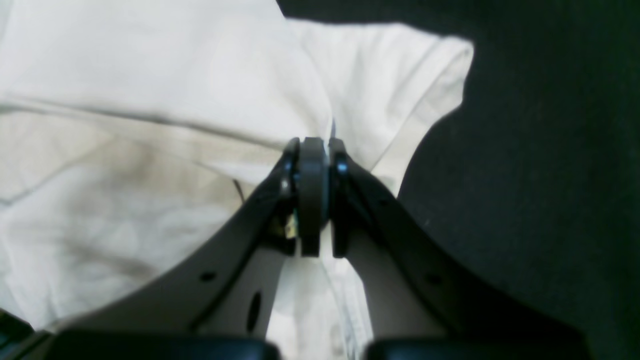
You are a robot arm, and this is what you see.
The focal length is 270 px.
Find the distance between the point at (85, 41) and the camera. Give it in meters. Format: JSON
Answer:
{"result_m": 0.151}
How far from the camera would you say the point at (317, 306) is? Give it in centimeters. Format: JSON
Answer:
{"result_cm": 16.1}
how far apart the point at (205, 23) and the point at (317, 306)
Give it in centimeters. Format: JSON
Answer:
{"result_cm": 16.9}
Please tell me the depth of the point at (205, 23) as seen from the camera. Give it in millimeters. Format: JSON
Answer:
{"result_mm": 144}
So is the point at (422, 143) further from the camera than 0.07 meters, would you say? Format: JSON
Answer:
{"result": true}
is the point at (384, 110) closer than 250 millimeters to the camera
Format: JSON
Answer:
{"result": true}
